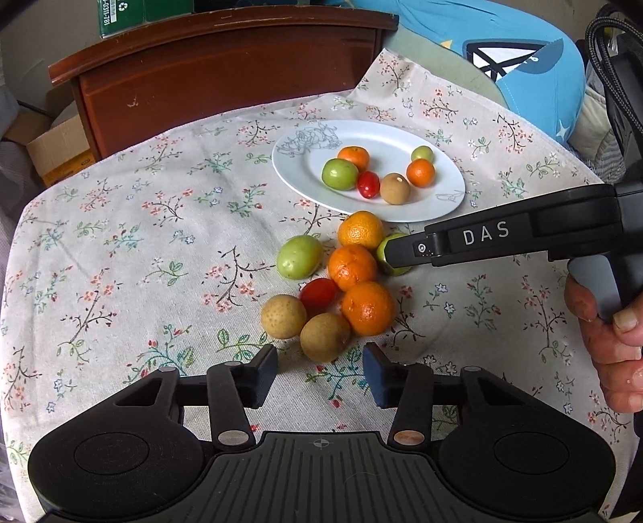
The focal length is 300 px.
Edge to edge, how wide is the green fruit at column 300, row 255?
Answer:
2.8cm
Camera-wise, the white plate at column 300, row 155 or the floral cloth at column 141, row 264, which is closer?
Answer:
the floral cloth
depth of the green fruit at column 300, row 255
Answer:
19.5cm
